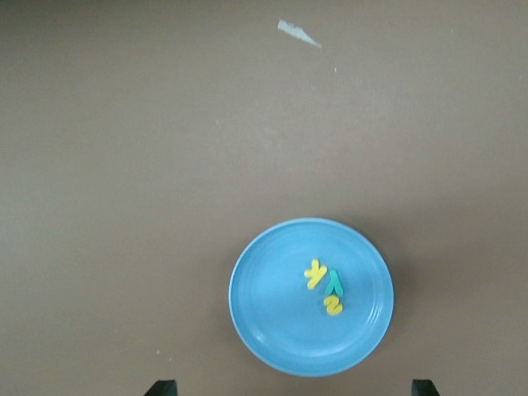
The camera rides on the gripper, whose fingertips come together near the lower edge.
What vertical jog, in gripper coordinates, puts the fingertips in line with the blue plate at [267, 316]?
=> Down by 6.4 cm.
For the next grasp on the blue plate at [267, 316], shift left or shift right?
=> Left.
